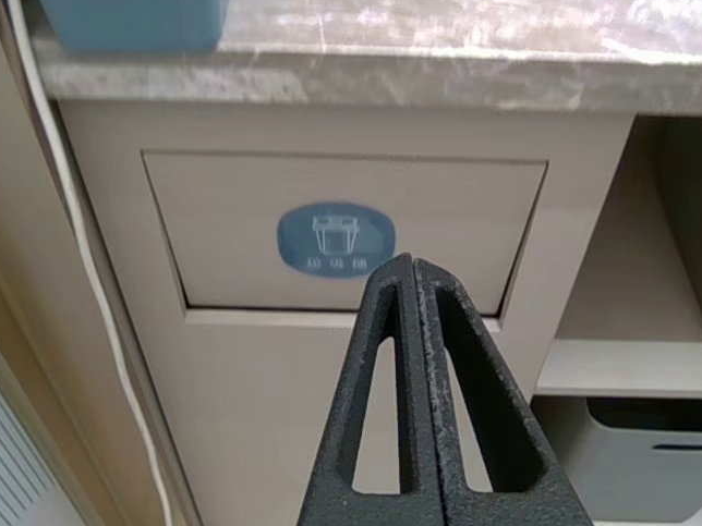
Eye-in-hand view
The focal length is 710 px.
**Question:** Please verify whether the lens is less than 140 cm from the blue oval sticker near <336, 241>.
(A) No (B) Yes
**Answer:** (B) Yes

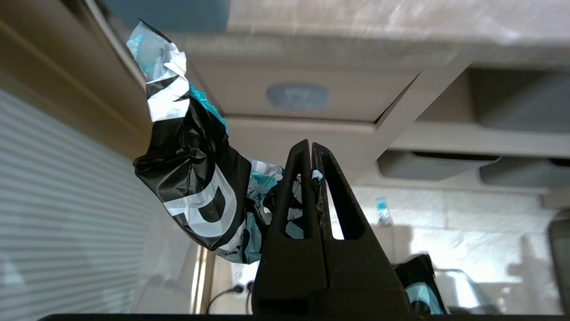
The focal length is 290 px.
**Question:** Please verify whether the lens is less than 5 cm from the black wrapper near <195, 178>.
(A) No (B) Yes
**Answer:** (A) No

